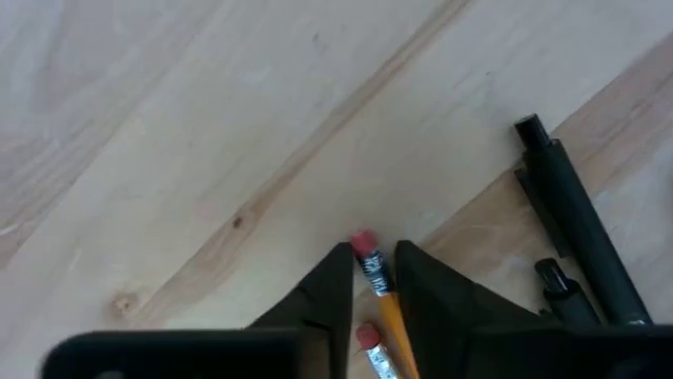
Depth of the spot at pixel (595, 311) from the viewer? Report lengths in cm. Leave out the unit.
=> 10.3
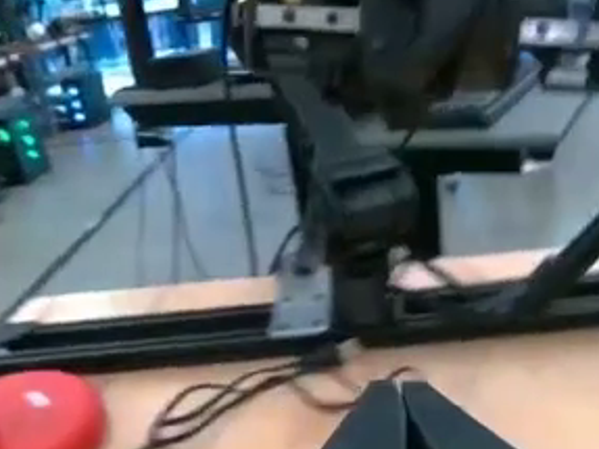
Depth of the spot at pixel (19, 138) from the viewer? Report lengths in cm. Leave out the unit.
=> 472.6
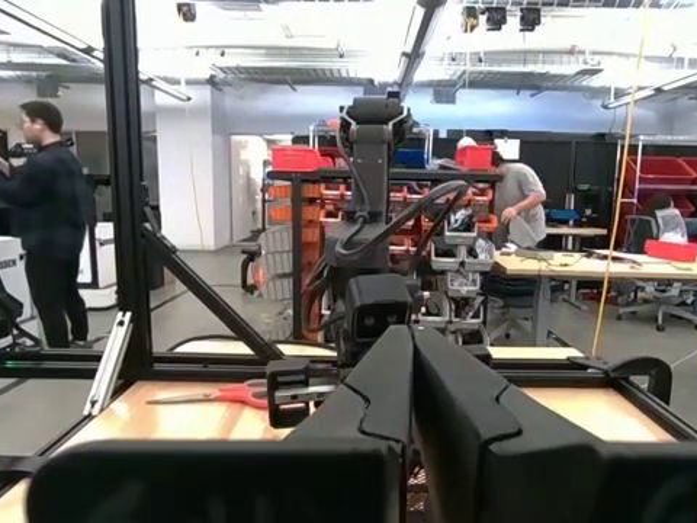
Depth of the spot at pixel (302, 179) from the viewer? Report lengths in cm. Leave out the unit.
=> 247.7
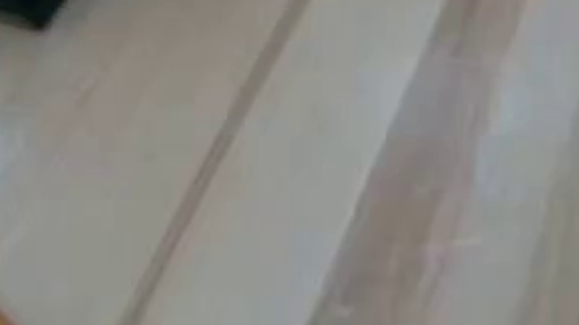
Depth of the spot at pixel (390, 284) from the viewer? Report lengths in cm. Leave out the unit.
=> 15.7
